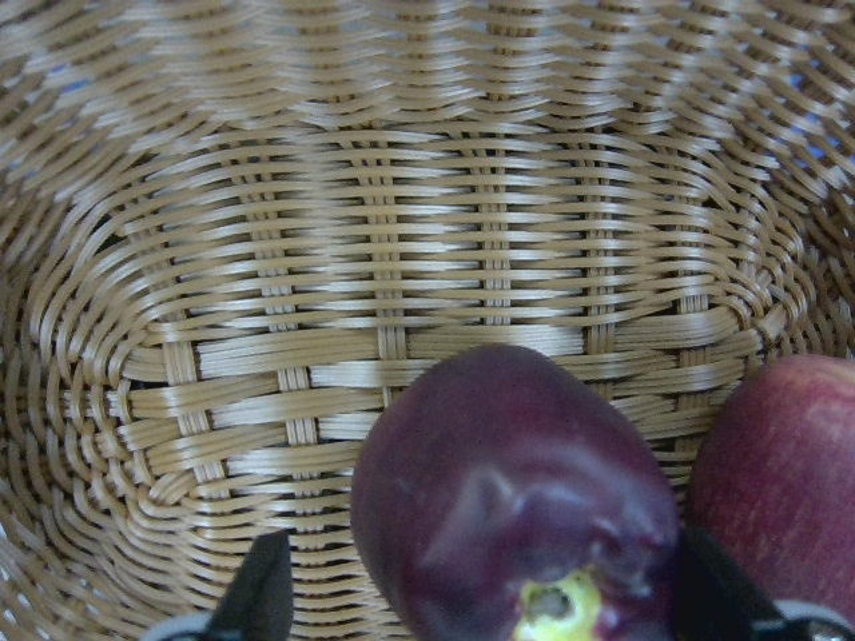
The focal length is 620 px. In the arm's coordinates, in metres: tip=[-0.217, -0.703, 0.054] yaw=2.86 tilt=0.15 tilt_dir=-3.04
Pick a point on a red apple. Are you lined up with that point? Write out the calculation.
Red apple: at (772, 474)
Spot straight below the gripper: (475, 544)
Gap right in the image ≈ 0.077 m
Gap up in the image ≈ 0.016 m
Image right, in the arm's axes = (cos(yaw), sin(yaw)) = (cos(2.86), sin(2.86)) = (-0.961, 0.278)
Image up, in the arm's axes = (-sin(yaw), cos(yaw)) = (-0.278, -0.961)
Move = gap right * image right + gap up * image up = 0.077 * (-0.961, 0.278) + 0.016 * (-0.278, -0.961) = (-0.078, 0.006) m
New position = tip + move = (-0.217, -0.703) + (-0.078, 0.006) = (-0.295, -0.697) m
Distance to move = sqrt((-0.078)^2 + 0.006^2) = 0.078 m
Lined up (within 0.02 m)? 0.078 >= 0.02, so no
